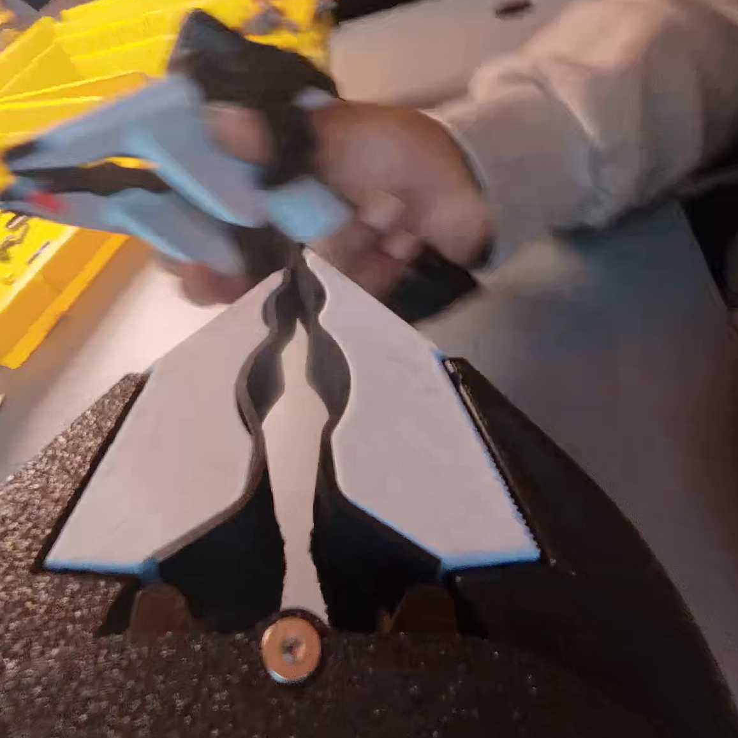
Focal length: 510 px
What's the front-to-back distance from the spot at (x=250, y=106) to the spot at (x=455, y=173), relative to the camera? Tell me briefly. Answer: That's about 1.9 inches.
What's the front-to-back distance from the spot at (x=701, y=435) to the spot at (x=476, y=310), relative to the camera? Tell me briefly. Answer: That's about 2.4 inches.
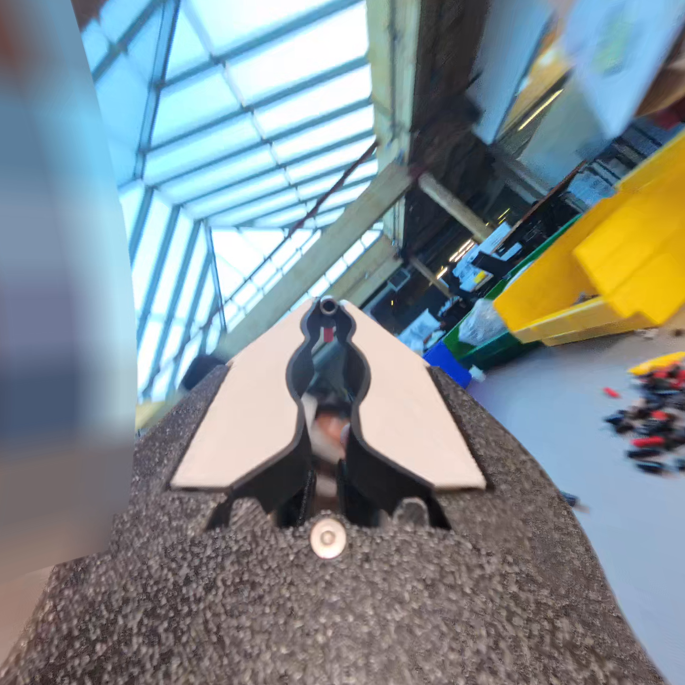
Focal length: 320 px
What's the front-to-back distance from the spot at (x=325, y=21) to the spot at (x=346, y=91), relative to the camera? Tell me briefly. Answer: That's about 39.8 inches.
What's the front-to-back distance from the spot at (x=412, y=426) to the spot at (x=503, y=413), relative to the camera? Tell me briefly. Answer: That's about 13.6 inches.
